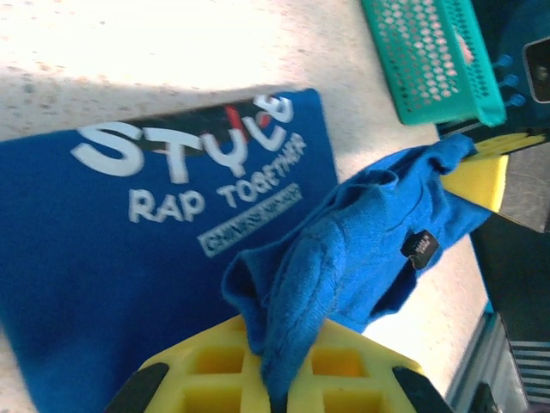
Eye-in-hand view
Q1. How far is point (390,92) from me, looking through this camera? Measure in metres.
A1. Roughly 0.493 m.

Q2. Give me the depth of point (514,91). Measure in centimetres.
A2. That's 58.3 cm.

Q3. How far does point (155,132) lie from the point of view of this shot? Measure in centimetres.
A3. It's roughly 16.6 cm from the lens.

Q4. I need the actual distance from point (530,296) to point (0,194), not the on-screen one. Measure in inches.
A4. Estimated: 30.7 in.

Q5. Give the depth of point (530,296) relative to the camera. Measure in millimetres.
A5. 617 mm or so.

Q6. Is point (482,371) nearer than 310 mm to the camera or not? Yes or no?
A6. No.

